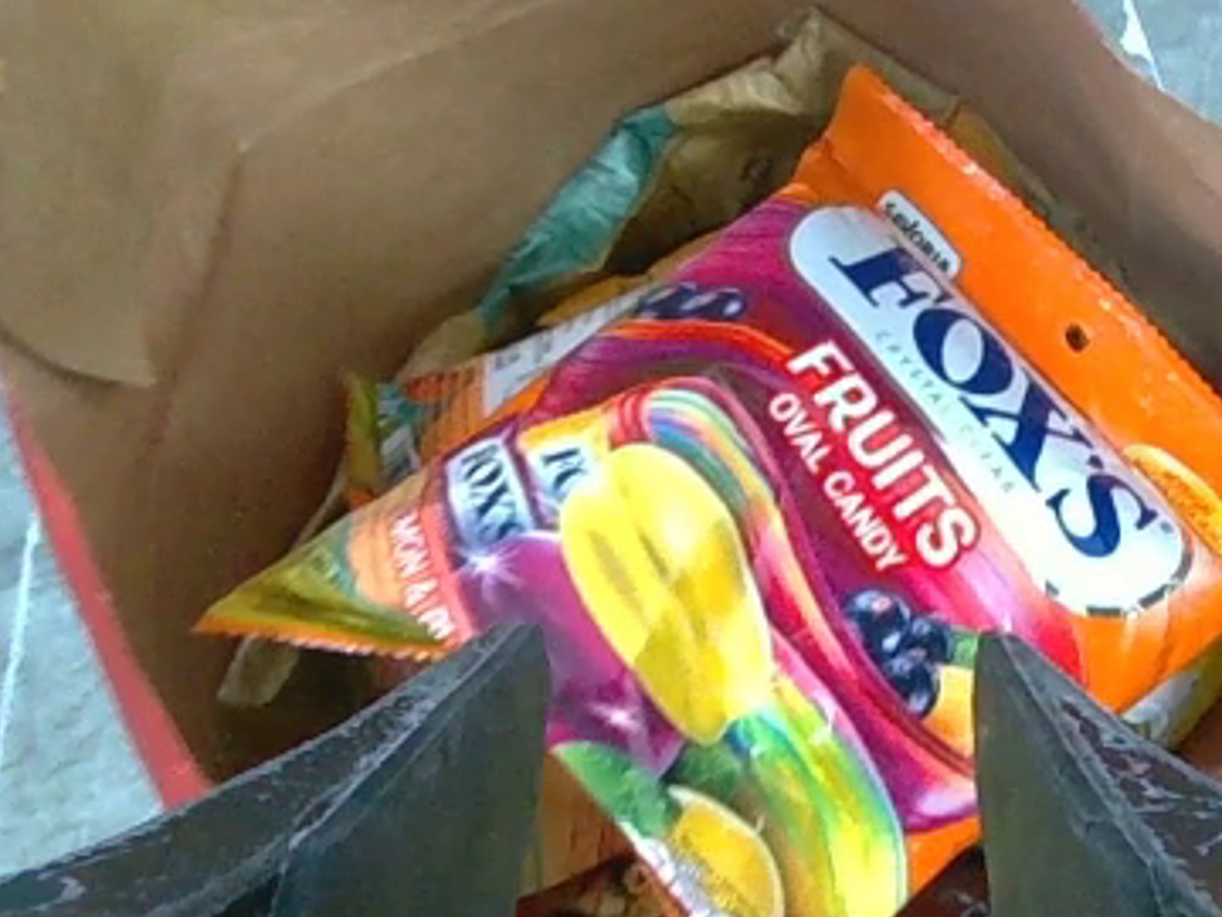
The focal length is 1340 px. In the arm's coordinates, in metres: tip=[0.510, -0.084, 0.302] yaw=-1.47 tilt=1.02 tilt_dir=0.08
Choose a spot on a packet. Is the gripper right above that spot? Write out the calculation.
Packet: pixel (765, 514)
Going straight down, the gripper lands at: (815, 676)
Offset right in the image ~ -0.009 m
Offset up in the image ~ 0.028 m
Image right, in the arm's axes = (cos(yaw), sin(yaw)) = (cos(-1.47), sin(-1.47)) = (0.101, -0.995)
Image up, in the arm's axes = (-sin(yaw), cos(yaw)) = (0.995, 0.101)
Move = offset right * image right + offset up * image up = -0.009 * (0.101, -0.995) + 0.028 * (0.995, 0.101) = (0.027, 0.012) m
Goal = tip + move = (0.510, -0.084) + (0.027, 0.012) = (0.537, -0.072) m
Distance to move = sqrt(0.027**2 + 0.012**2) = 0.030 m
Lined up (within 0.02 m)? 0.030 >= 0.02, so no
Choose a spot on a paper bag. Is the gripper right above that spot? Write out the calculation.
Paper bag: pixel (313, 28)
Going straight down, the gripper lands at: (815, 676)
Offset right in the image ~ -0.101 m
Offset up in the image ~ 0.131 m
Image right, in the arm's axes = (cos(yaw), sin(yaw)) = (cos(-1.47), sin(-1.47)) = (0.101, -0.995)
Image up, in the arm's axes = (-sin(yaw), cos(yaw)) = (0.995, 0.101)
Move = offset right * image right + offset up * image up = -0.101 * (0.101, -0.995) + 0.131 * (0.995, 0.101) = (0.120, 0.114) m
Goal = tip + move = (0.510, -0.084) + (0.120, 0.114) = (0.630, 0.030) m
Distance to move = sqrt(0.120**2 + 0.114**2) = 0.166 m
Lined up (within 0.02 m)? 0.166 >= 0.02, so no
